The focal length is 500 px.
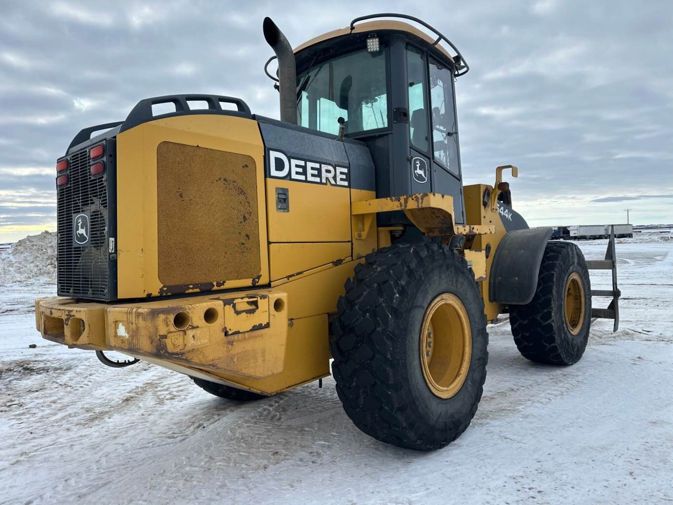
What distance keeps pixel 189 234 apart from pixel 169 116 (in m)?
0.67

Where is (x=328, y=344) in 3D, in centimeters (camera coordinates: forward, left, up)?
(345, 6, -63)

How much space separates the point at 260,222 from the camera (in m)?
3.10

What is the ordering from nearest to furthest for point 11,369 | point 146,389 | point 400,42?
point 400,42, point 146,389, point 11,369

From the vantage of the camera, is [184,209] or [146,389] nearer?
[184,209]

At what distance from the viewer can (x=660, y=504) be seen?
2498mm

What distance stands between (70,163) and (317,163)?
5.13 ft

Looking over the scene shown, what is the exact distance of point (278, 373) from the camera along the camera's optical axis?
2.97 m

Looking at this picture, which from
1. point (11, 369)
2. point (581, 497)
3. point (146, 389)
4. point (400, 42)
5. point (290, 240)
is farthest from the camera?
point (11, 369)

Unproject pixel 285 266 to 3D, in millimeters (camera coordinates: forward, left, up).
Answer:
(3232, 330, -89)

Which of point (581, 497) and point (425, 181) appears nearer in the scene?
point (581, 497)

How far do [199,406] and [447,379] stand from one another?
221 cm

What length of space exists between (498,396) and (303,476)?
7.17ft

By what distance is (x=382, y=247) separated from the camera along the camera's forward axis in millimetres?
4074

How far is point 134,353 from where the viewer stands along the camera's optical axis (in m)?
2.47

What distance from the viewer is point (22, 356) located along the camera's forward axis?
6324 millimetres

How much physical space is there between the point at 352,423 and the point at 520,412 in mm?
1338

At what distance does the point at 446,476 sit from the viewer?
113 inches

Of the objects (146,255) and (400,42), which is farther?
(400,42)

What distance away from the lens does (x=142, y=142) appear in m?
2.67

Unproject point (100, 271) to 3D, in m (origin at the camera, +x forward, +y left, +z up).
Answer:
(2.78, 1.31, -0.11)

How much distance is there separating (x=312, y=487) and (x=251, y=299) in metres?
1.10

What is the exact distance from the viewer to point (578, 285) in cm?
591
